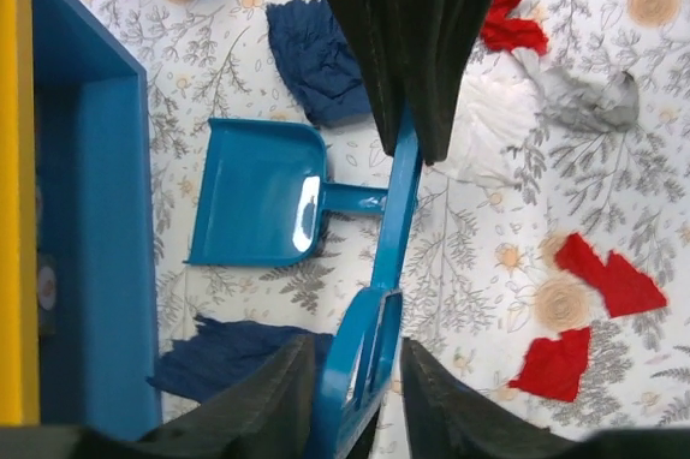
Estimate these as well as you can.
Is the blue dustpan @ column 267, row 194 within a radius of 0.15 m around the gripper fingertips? No
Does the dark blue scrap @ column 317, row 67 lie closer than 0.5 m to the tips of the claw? Yes
